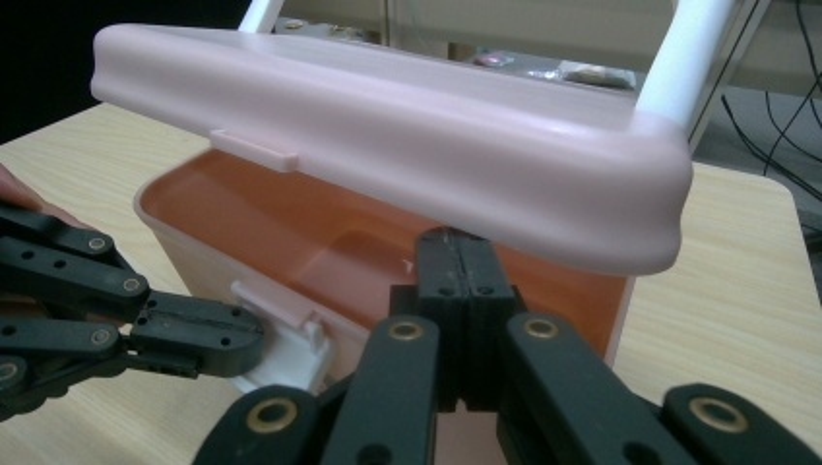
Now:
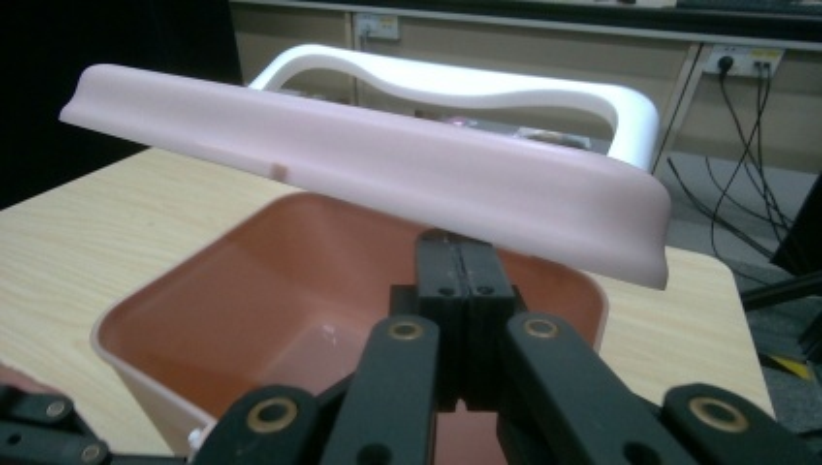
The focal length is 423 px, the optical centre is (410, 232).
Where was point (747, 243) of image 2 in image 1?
[803, 188]
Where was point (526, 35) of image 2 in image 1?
out of view
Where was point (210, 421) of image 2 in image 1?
[250, 274]
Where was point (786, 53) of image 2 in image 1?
out of view
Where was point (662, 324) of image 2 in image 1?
[709, 241]
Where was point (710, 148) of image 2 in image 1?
[773, 81]
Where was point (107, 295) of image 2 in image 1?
hidden
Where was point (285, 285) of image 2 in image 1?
[320, 186]
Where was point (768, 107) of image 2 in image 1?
out of view
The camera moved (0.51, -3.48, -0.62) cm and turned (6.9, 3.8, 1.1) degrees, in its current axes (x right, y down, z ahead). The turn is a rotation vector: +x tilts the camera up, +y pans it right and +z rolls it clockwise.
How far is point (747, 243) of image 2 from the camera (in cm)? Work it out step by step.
Same point in image 1: (803, 188)
Lens distortion: small
Corrected for the turn = (803, 188) rotated by (-6.9, -3.8, -1.1) degrees = (751, 233)
Shift in y = 233 - 243 = -10 px
Pixels from centre = 233 - 232 = 1 px
Depth = (focal length * move down - pixels from centre * move ahead) / shift = (423 * (-3.48) - 1 * (-0.62)) / (-10) = (-1472.04 - (-0.62)) / (-10) = -1471.42 / (-10) = 147.1 cm
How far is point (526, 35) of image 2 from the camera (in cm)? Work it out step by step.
Same point in image 1: out of view, so can't triangulate
Estimated depth ~ 132.5 cm
